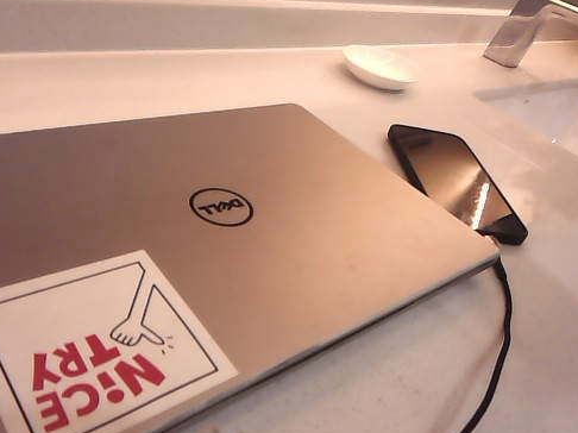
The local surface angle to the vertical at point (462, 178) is 90°.
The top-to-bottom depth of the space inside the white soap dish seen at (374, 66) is 1.4 centimetres.
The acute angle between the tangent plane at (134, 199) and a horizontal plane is 0°.
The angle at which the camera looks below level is 34°.
